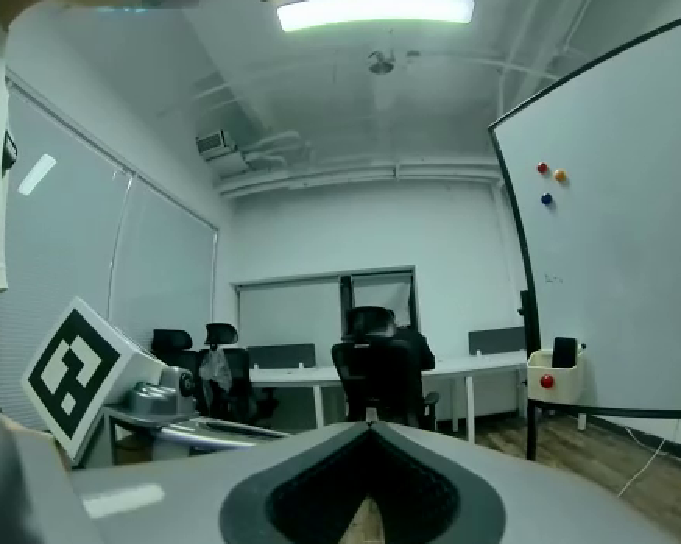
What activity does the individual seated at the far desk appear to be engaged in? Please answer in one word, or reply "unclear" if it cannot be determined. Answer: Unclear
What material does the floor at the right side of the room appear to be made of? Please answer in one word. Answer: Wood
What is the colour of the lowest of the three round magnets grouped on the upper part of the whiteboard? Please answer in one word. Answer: Blue
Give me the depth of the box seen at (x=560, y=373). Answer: around 0.34 m
